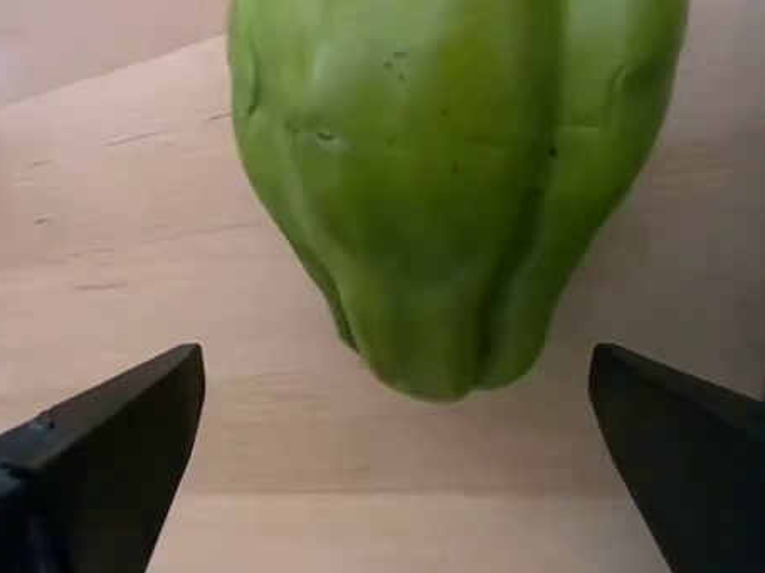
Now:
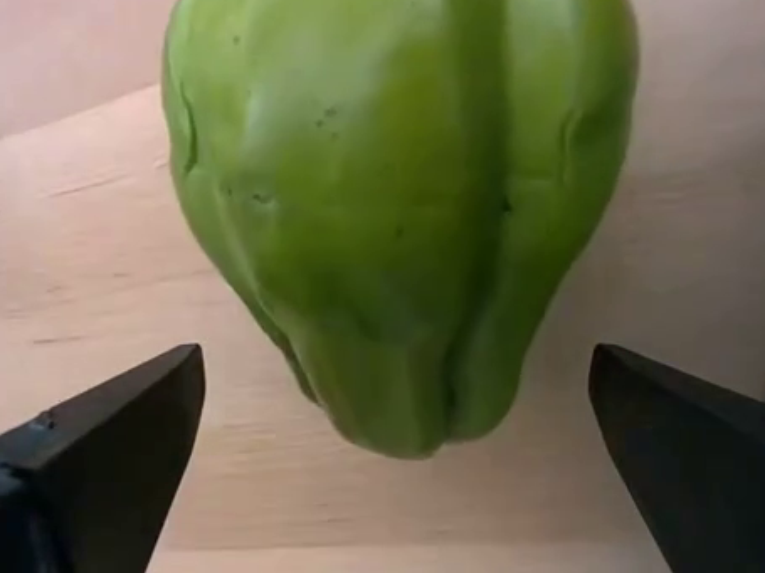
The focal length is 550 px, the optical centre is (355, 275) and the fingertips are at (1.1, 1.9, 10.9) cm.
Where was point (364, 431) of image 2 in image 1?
[400, 374]
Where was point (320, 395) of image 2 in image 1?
[359, 337]
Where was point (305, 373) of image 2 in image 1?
[345, 315]
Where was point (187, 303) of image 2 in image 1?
[225, 255]
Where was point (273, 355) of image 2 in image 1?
[308, 303]
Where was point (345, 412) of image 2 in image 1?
[383, 354]
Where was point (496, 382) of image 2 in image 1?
[525, 333]
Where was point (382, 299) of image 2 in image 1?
[432, 238]
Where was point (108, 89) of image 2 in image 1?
[161, 44]
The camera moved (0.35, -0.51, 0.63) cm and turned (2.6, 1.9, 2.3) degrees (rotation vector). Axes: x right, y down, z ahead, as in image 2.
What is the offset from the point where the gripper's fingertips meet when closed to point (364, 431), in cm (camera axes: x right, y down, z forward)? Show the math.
Match in image 1: (400, 374)
Lens distortion: small
With the camera's turn undone = (400, 374) rotated by (-2.6, -1.9, -2.3) degrees = (386, 398)
Disparity in y = 398 - 431 = -33 px
Pixels from centre = 398 - 275 = 123 px
Depth = (focal length * move down - pixels from centre * move ahead) / disparity = (550 * (-0.51) - 123 * 0.63) / (-33) = (-280.5 - 77.49) / (-33) = -357.99 / (-33) = 10.8 cm
Right of the camera = (x - centre x) * depth / focal length = (364 - 355) * 10.8 / 550 = 0.2 cm
Down from the camera = (y - centre y) * depth / focal length = (431 - 275) * 10.8 / 550 = 3.1 cm
Offset = (right, down, depth) - fingertips = (0.2, 3.1, 10.8) - (1.1, 1.9, 10.9) = (-0.9, 1.2, -0.1) cm
Between the fingers? maybe
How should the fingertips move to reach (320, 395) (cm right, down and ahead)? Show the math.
Match in image 1: (359, 337)
Lens distortion: small
With the camera's turn undone = (359, 337) rotated by (-2.6, -1.9, -2.3) degrees = (344, 363)
Disparity in y = 363 - 395 = -32 px
Pixels from centre = 363 - 275 = 88 px
Depth = (focal length * move down - pixels from centre * move ahead) / disparity = (550 * (-0.51) - 88 * 0.63) / (-32) = (-280.5 - 55.44) / (-32) = -335.94 / (-32) = 10.5 cm
Right of the camera = (x - centre x) * depth / focal length = (320 - 355) * 10.5 / 550 = -0.7 cm
Down from the camera = (y - centre y) * depth / focal length = (395 - 275) * 10.5 / 550 = 2.3 cm
Offset = (right, down, depth) - fingertips = (-0.7, 2.3, 10.5) - (1.1, 1.9, 10.9) = (-1.8, 0.4, -0.4) cm
Between the fingers? yes
